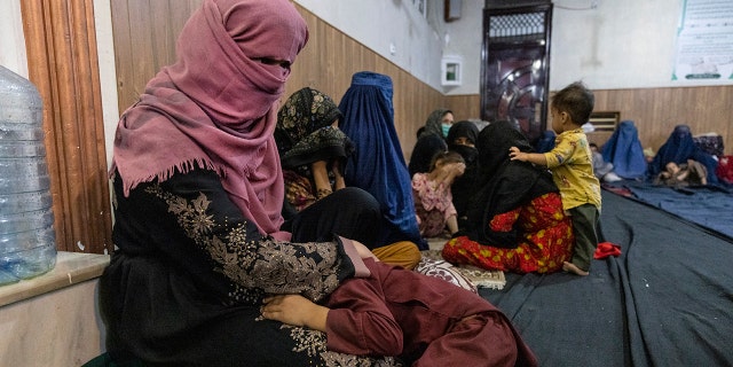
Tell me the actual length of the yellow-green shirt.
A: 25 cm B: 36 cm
B
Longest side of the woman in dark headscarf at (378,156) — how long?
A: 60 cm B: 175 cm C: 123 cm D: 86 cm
D
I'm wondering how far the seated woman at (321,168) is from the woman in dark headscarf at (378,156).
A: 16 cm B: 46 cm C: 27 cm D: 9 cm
B
